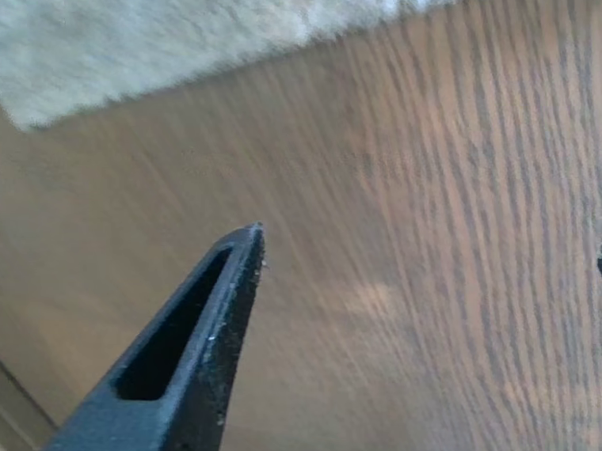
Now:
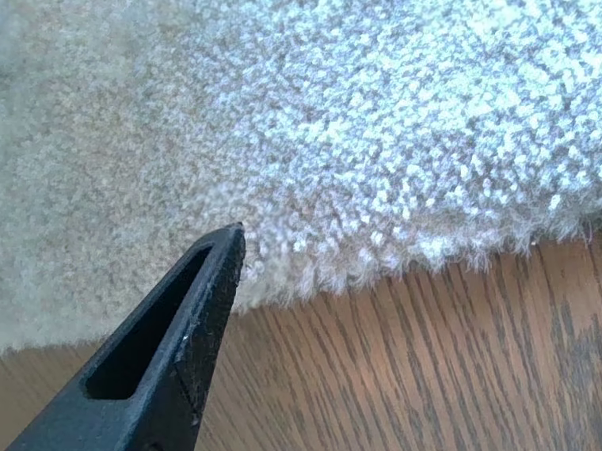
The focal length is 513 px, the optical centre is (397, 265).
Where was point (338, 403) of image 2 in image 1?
[404, 142]
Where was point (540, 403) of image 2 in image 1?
[589, 131]
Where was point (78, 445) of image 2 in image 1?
on the gripper
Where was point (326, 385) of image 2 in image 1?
[395, 124]
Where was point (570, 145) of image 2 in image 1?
out of view
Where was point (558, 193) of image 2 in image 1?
out of view
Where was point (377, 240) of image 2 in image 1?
out of view
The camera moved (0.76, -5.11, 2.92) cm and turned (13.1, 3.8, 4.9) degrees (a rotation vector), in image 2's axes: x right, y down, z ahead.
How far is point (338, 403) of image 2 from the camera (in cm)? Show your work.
Same point in image 1: (404, 142)
Lens distortion: small
Without the rotation = (404, 142) rotated by (-13.1, -3.8, -4.9) degrees = (365, 263)
Disparity in y = 263 - 403 = -140 px
Pixels from centre = 263 - 265 = -2 px
Depth = (focal length × move down - pixels from centre × move ahead) / disparity = (513 × (-5.11) - (-2) × 2.92) / (-140) = (-2621.43 - (-5.84)) / (-140) = -2615.59 / (-140) = 18.7 cm
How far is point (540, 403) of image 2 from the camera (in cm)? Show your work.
Same point in image 1: (589, 131)
Lens distortion: small
Without the rotation = (589, 131) rotated by (-13.1, -3.8, -4.9) degrees = (539, 239)
Disparity in y = 239 - 403 = -164 px
Pixels from centre = 239 - 265 = -26 px
Depth = (focal length × move down - pixels from centre × move ahead) / disparity = (513 × (-5.11) - (-26) × 2.92) / (-164) = (-2621.43 - (-75.92)) / (-164) = -2545.51 / (-164) = 15.5 cm
